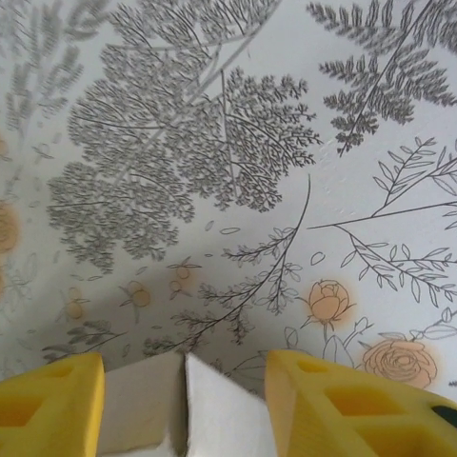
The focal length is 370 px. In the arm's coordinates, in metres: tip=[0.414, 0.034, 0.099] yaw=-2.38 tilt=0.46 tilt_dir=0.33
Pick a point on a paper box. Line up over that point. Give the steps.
Paper box: pixel (170, 405)
Going straight down, the gripper lands at: (259, 264)
Gap right in the picture ≈ -0.004 m
Gap up in the picture ≈ -0.010 m
Picture right, in the arm's axes = (cos(yaw), sin(yaw)) = (cos(-2.38), sin(-2.38)) = (-0.724, -0.690)
Picture up, in the arm's axes = (-sin(yaw), cos(yaw)) = (0.690, -0.724)
Move = gap right · picture right + gap up · picture up = -0.004 · (-0.724, -0.690) + (-0.010) · (0.690, -0.724) = (-0.004, 0.010) m
Goal = tip + move = (0.414, 0.034) + (-0.004, 0.010) = (0.410, 0.044) m
Length of the move = √((-0.004)² + 0.010²) = 0.011 m
Lined up before the move (within 0.02 m)? 0.011 < 0.02, so yes
